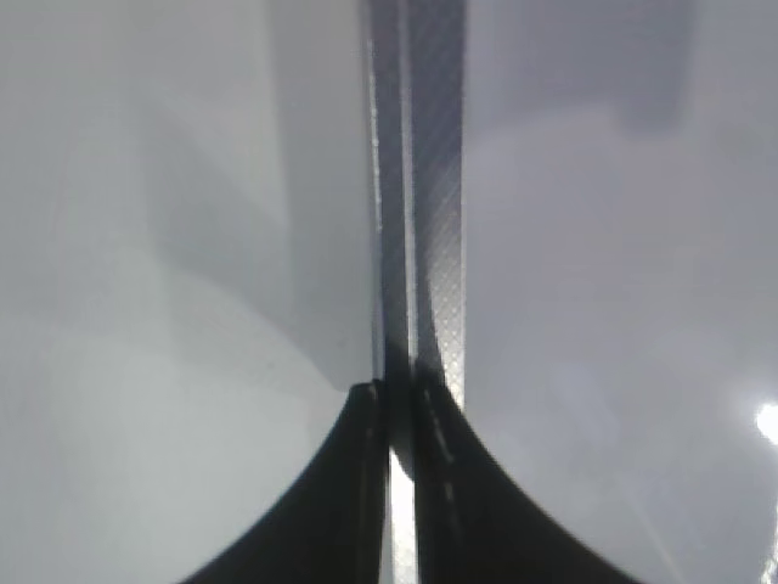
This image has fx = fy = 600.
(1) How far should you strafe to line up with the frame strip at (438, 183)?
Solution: right: 0.6 centimeters
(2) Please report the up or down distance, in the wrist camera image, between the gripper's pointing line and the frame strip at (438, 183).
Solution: up: 5.3 centimeters
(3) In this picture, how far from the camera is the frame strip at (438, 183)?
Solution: ~10.4 centimeters
